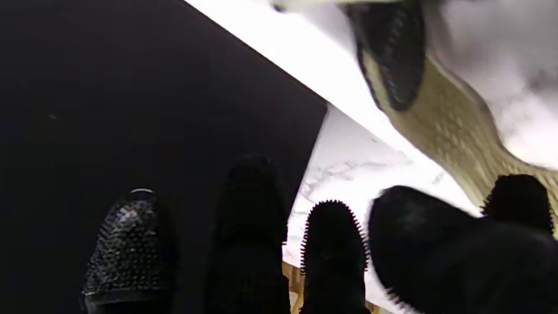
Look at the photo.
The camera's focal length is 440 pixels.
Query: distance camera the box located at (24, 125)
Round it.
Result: The depth is 15 centimeters.
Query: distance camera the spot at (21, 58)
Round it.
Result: The depth is 16 centimeters.
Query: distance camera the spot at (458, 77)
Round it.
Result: The depth is 17 centimeters.
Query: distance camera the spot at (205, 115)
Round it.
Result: The depth is 18 centimeters.
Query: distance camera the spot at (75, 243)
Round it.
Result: The depth is 15 centimeters.
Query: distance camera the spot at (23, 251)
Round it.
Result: The depth is 14 centimeters.
